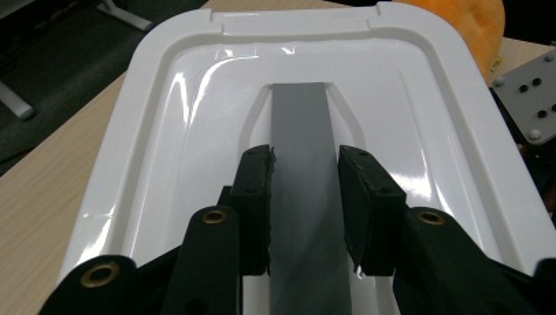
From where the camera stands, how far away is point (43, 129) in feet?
4.337

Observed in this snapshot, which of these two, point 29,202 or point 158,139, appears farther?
point 29,202

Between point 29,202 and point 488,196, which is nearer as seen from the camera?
point 488,196

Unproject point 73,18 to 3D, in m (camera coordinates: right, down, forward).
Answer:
(-1.284, -0.873, 1.838)

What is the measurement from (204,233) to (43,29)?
2.367 meters

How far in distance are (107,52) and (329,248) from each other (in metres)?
1.863

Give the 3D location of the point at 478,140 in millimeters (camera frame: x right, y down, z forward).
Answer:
(80, -7, 118)

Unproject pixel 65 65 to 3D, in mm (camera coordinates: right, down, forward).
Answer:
(-1142, -496, 1573)

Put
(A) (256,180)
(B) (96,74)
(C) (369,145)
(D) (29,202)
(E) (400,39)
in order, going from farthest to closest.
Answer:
(B) (96,74) → (D) (29,202) → (E) (400,39) → (C) (369,145) → (A) (256,180)

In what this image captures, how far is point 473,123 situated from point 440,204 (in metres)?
0.041

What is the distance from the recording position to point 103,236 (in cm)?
10.1

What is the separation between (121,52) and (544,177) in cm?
179.9

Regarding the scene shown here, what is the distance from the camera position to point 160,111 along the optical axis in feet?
0.525

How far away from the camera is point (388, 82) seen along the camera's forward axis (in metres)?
0.155

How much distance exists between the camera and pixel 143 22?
1652 mm

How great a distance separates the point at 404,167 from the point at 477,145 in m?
0.029

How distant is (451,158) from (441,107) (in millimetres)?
32

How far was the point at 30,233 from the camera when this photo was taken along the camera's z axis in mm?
317

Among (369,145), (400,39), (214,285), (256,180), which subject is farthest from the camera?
(400,39)

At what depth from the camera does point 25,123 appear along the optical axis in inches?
53.25

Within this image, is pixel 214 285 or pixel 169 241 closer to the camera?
pixel 214 285

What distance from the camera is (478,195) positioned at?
0.359ft

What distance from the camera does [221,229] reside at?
0.066 meters
